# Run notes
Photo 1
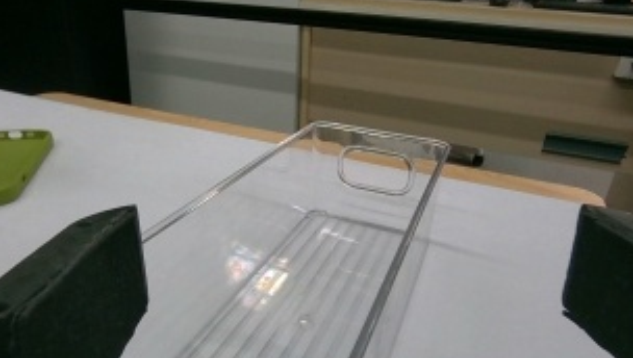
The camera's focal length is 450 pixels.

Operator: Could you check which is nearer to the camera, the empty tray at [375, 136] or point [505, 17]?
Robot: the empty tray at [375, 136]
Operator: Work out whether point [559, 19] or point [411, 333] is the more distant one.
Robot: point [559, 19]
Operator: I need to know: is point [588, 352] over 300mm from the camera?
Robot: no
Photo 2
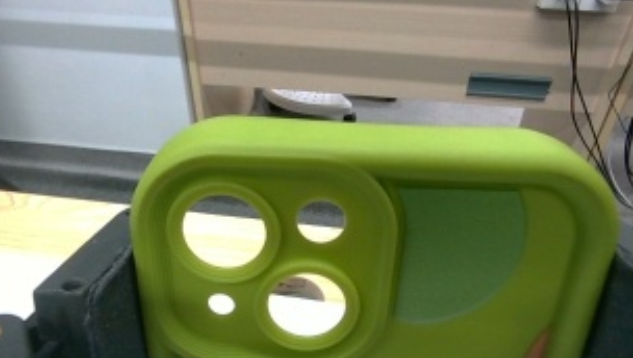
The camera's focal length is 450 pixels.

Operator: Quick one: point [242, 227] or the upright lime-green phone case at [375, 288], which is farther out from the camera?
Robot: point [242, 227]
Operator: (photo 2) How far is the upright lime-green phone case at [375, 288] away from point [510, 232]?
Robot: approx. 24mm
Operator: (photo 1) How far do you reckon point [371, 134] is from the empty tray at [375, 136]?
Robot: approx. 3mm
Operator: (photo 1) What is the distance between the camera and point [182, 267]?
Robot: approx. 208mm
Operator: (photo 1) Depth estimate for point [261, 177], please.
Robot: approx. 267mm
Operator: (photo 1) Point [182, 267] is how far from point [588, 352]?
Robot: approx. 214mm
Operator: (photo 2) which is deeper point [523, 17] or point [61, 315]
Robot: point [523, 17]
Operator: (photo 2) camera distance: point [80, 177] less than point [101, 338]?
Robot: no
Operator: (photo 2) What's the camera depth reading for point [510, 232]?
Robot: approx. 74mm
